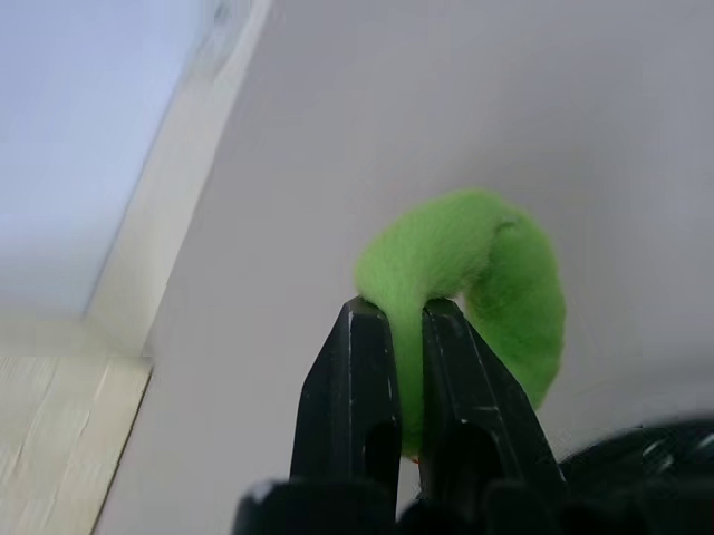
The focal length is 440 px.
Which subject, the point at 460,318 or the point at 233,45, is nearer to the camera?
the point at 460,318

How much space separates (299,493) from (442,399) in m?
0.024

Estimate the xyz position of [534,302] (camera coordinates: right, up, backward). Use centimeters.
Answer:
(4.1, -0.7, -10.0)

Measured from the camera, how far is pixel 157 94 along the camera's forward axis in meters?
0.456

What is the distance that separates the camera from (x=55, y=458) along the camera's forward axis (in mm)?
288

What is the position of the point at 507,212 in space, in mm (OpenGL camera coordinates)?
(34, 13, -99)

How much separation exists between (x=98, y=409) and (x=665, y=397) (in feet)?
1.074

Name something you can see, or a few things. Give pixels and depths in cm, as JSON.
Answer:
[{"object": "green pull tag", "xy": [491, 268], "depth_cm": 9.8}]

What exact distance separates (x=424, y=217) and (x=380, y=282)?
0.065 ft

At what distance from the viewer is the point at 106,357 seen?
0.310m

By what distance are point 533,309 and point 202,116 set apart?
1.290 ft

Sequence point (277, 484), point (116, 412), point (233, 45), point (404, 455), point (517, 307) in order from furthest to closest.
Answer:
point (233, 45) > point (116, 412) > point (517, 307) > point (404, 455) > point (277, 484)

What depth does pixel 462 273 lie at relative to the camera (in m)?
0.093

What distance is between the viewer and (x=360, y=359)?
0.222 ft

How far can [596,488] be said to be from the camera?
118 mm

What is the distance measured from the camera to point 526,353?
104 mm

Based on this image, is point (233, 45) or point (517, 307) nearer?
point (517, 307)

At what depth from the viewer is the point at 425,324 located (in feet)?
0.253
